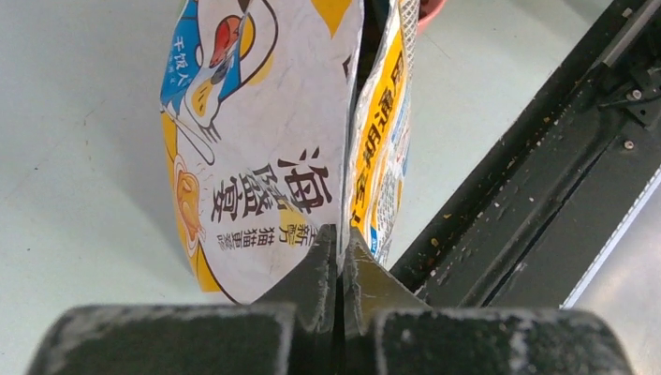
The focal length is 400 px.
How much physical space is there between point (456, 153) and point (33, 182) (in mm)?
402

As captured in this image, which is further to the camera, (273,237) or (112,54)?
(112,54)

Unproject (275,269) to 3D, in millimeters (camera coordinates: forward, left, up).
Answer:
(174, 23, -35)

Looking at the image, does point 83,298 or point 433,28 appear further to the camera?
point 433,28

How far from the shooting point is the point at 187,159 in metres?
0.231

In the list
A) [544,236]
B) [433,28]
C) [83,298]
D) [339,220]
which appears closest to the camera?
[339,220]

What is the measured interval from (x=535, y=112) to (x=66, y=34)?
1.606 feet

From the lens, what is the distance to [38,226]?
36.8 centimetres

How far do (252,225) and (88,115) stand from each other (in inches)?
11.57

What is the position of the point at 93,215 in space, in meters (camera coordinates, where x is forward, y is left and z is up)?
(0.372, 0.215, -0.025)

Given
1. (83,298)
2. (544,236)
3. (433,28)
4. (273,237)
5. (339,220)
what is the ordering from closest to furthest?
(339,220) → (273,237) → (83,298) → (544,236) → (433,28)

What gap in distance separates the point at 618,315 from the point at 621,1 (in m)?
0.362

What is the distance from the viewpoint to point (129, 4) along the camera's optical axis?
16.10 inches

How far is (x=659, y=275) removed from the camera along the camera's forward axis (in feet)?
1.317

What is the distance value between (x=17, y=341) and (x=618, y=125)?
0.618 m

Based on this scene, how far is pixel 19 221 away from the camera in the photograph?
36.7cm

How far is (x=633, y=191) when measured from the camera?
0.412 m

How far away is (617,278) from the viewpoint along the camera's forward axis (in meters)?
0.397

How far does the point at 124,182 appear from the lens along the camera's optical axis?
1.244 ft

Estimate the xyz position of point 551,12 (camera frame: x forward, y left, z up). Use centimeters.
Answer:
(44.6, -25.5, 20.1)

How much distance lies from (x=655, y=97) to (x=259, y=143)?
471 mm

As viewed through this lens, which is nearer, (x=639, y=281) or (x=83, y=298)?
(x=83, y=298)

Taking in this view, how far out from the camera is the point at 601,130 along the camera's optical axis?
422mm
